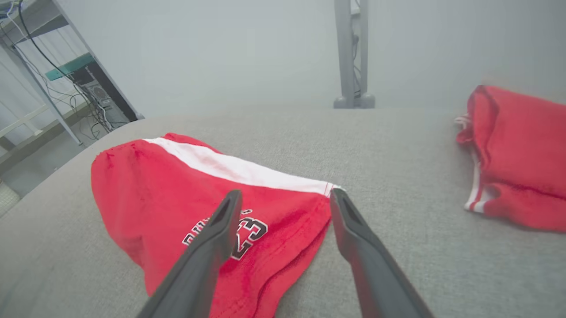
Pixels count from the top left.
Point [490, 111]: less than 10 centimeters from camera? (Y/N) N
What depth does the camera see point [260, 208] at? 20.3 centimeters
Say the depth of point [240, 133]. 36.9 centimeters
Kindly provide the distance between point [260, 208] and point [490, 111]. 24.6 centimeters
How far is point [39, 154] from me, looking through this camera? 148.8 centimeters
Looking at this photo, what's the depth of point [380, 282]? 6.5 centimeters
